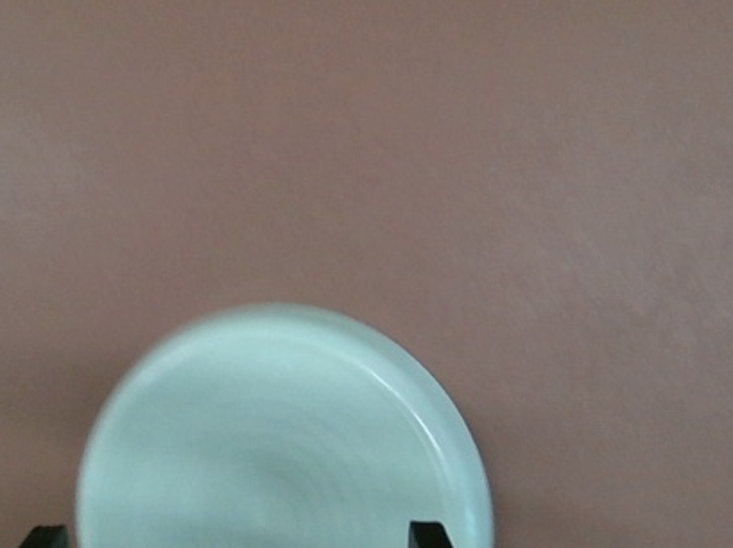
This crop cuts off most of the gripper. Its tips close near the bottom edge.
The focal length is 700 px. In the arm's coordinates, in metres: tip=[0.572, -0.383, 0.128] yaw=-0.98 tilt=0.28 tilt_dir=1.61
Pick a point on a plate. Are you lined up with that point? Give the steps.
Plate: pixel (264, 459)
Where the gripper would land: (326, 455)
Error right in the picture ≈ -0.026 m
Error up in the picture ≈ -0.003 m
Picture right, in the arm's axes = (cos(yaw), sin(yaw)) = (cos(-0.98), sin(-0.98)) = (0.557, -0.830)
Picture up, in the arm's axes = (-sin(yaw), cos(yaw)) = (0.830, 0.557)
Move = error right · picture right + error up · picture up = -0.026 · (0.557, -0.830) + (-0.003) · (0.830, 0.557) = (-0.017, 0.020) m
Goal = tip + move = (0.572, -0.383) + (-0.017, 0.020) = (0.555, -0.363) m
Length of the move = √((-0.017)² + 0.020²) = 0.026 m
Lined up (within 0.02 m)? 0.026 ≥ 0.02, so no
